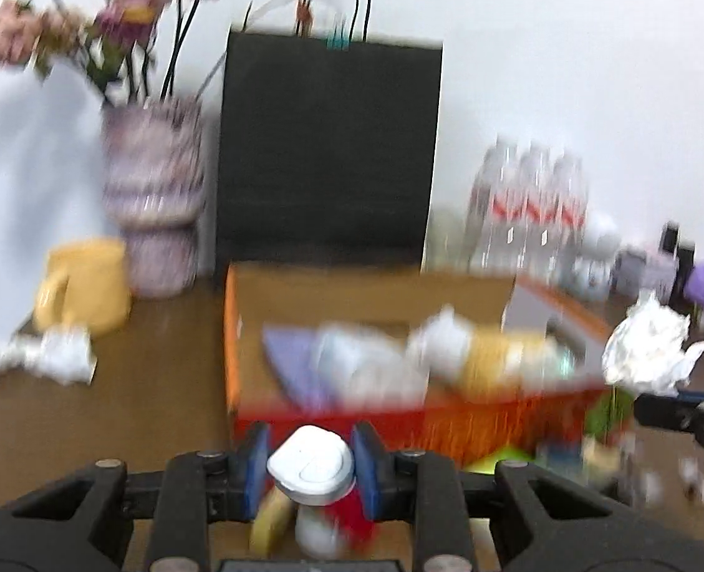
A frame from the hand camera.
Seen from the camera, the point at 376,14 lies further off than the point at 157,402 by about twenty-three centimetres.
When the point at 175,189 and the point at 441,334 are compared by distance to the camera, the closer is the point at 441,334.
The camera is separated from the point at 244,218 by fifty-four centimetres.
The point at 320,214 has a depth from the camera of fifty-five centimetres.
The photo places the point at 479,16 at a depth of sixty centimetres.
